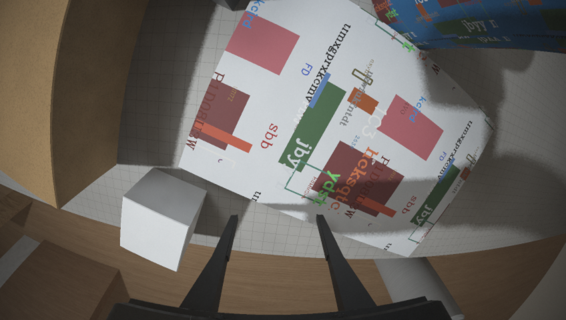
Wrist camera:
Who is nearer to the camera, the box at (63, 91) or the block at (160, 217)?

box

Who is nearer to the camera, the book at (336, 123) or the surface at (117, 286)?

book at (336, 123)

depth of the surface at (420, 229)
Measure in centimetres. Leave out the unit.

15.7

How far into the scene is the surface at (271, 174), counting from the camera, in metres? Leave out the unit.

0.136

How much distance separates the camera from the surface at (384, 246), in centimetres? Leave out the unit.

16.0

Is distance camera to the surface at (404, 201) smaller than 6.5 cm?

No

